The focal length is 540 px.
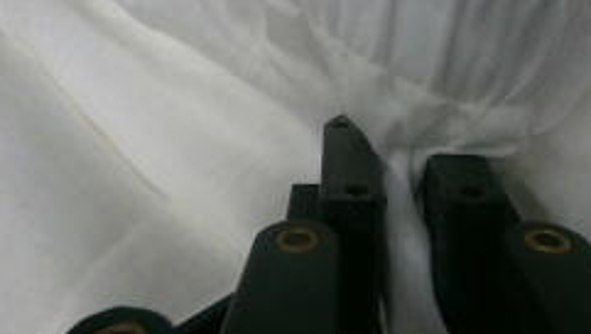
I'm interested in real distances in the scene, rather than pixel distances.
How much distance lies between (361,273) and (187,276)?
0.045 meters

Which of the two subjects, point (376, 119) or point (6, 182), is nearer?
point (376, 119)

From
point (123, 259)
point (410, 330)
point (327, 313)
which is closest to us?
point (327, 313)

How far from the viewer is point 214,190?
118 mm

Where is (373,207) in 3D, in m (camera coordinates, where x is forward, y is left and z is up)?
(0.078, -0.012, -0.006)

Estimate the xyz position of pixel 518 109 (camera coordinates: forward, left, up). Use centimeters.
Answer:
(9.0, -3.9, 1.0)

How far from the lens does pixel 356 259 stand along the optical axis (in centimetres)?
7.8

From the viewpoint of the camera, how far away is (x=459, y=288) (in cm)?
7.8

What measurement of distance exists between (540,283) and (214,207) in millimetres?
72

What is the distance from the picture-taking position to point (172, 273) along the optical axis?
0.366ft

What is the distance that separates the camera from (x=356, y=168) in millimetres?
86

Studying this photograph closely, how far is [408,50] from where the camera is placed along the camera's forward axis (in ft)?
0.300

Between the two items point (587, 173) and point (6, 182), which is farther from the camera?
point (6, 182)

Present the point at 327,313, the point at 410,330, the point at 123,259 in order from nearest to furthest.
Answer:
1. the point at 327,313
2. the point at 410,330
3. the point at 123,259

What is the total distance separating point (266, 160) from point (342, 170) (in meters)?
0.032

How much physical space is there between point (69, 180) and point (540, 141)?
0.106 meters

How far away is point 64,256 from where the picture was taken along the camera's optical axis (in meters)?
0.117

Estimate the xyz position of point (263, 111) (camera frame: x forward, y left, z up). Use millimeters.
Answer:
(122, 7, 13)

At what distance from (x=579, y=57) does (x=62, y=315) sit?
10.7 centimetres

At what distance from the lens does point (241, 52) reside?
124 millimetres

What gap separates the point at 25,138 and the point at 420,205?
0.103 meters

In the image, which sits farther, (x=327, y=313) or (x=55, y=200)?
(x=55, y=200)

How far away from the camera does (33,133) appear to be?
0.140 m
